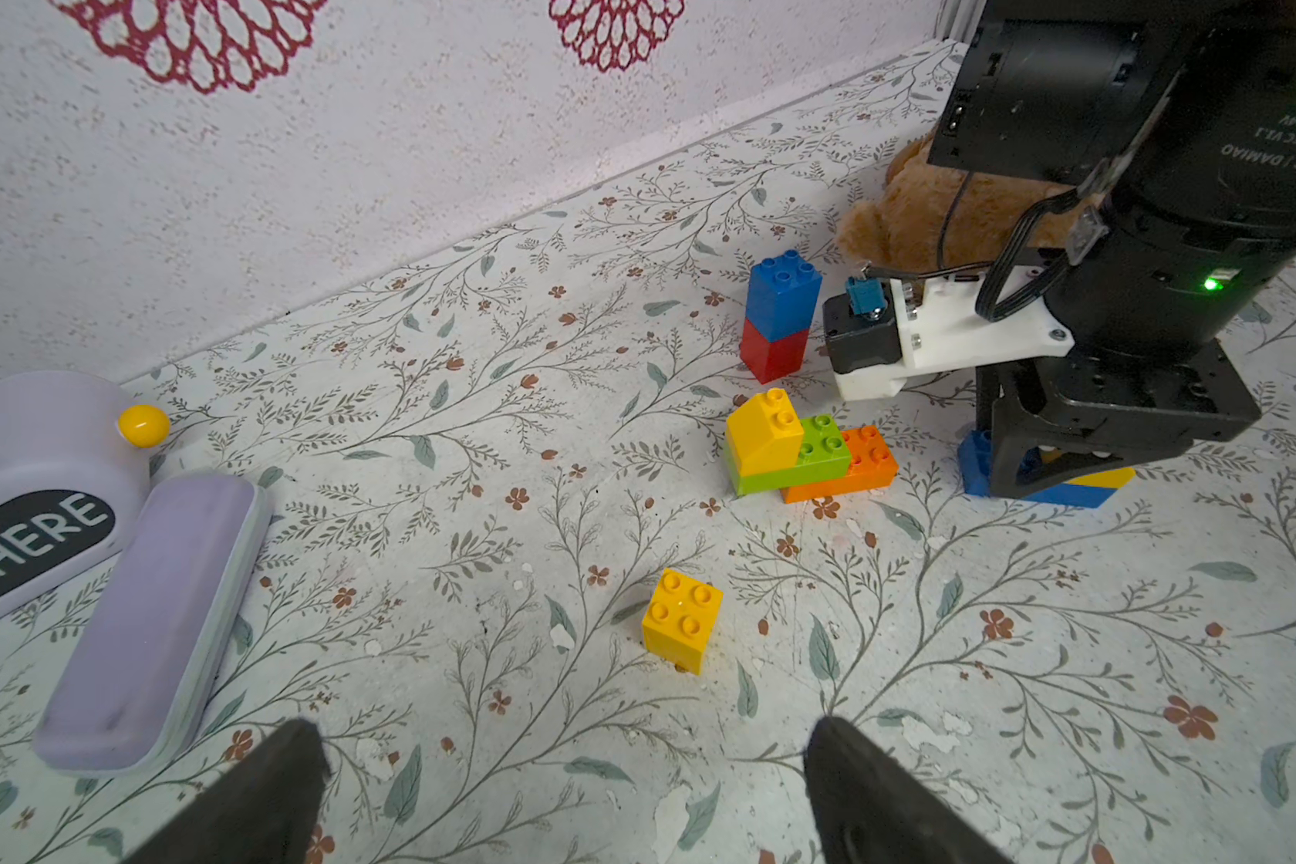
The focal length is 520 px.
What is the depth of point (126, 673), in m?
0.280
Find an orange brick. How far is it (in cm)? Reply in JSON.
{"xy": [872, 464], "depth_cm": 30.3}
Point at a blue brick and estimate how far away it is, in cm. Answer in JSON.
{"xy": [785, 277], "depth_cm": 32.5}
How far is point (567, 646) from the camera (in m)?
0.294
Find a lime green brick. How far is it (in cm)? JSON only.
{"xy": [821, 453], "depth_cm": 29.2}
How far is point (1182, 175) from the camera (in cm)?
17.6
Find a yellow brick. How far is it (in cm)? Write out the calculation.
Pixel: (687, 602)
Edge pixels: (666, 660), (697, 581)
Size in the image = √((697 - 666)² + (660 - 581)²) = 85 px
True size ≈ 4.3 cm
Distance from the camera = focal length × true size / size in the image = 520 × 4.3 / 85 = 26.3 cm
